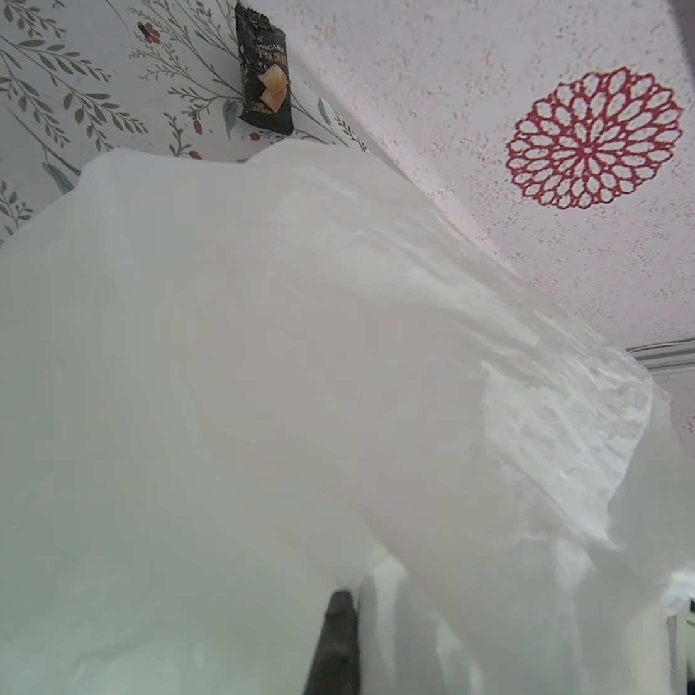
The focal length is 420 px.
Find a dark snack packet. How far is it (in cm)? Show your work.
Position in the image: (260, 38)
Opposite edges: (241, 69), (287, 67)
Apparent span = sqrt((287 - 241)^2 + (69 - 67)^2) = 46 px
True span: about 3.8 cm
Depth = focal length * true span / apparent span = 420 * 3.8 / 46 = 34.7 cm
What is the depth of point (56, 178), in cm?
26.6
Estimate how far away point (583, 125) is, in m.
0.454
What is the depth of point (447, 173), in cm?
53.7
